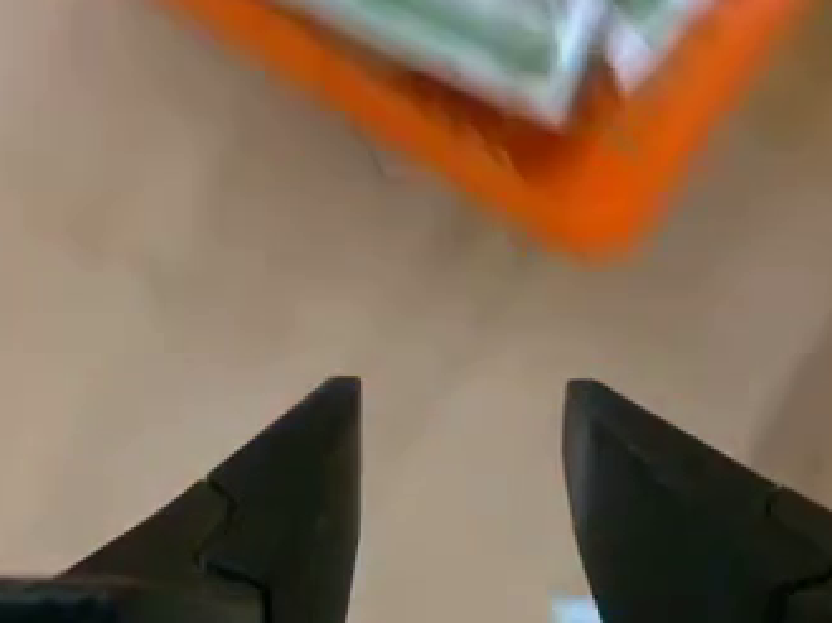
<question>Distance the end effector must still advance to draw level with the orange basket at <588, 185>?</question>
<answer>2.6 cm</answer>
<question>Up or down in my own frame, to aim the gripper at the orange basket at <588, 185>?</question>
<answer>up</answer>
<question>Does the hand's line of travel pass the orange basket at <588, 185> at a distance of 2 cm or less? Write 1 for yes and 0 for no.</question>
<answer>0</answer>
